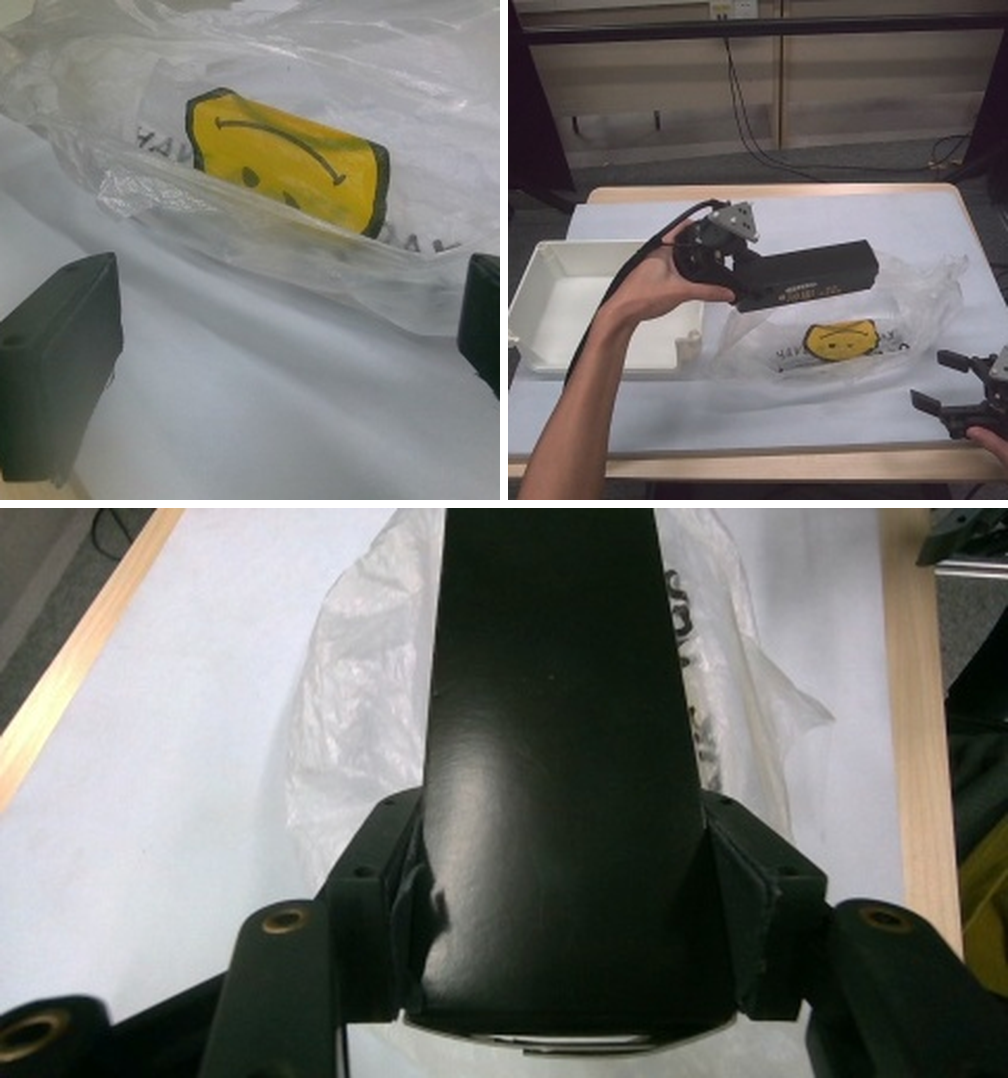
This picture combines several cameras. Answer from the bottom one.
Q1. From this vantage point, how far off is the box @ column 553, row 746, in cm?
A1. roughly 10.0 cm

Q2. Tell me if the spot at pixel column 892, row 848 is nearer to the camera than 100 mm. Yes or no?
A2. no

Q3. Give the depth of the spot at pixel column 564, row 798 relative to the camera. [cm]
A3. roughly 9.4 cm

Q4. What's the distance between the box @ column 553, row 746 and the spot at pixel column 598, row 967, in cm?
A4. roughly 4.2 cm

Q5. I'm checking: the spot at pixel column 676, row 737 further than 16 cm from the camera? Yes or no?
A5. no

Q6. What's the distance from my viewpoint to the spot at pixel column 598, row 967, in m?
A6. roughly 0.081 m

